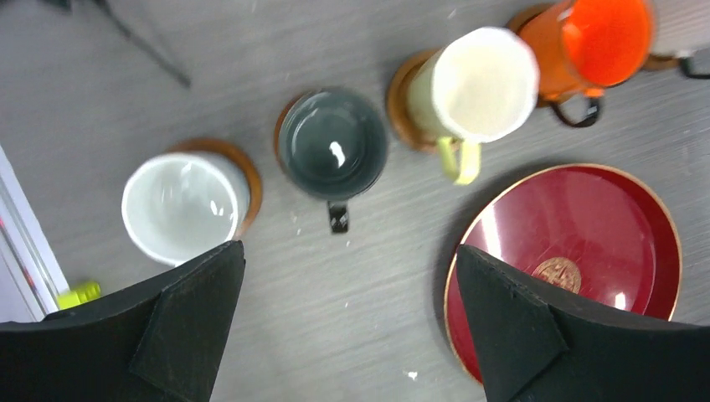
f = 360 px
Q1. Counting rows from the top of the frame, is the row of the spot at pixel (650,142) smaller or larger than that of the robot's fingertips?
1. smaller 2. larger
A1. 1

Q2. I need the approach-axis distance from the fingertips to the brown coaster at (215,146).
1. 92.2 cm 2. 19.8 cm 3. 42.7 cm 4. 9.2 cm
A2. 2

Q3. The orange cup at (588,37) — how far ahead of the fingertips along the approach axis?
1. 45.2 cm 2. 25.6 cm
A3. 2

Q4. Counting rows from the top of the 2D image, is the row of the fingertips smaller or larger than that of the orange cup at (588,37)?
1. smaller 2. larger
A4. 2

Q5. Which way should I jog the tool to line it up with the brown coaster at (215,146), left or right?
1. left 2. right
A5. 1

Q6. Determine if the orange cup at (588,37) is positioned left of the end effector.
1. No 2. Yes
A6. 1

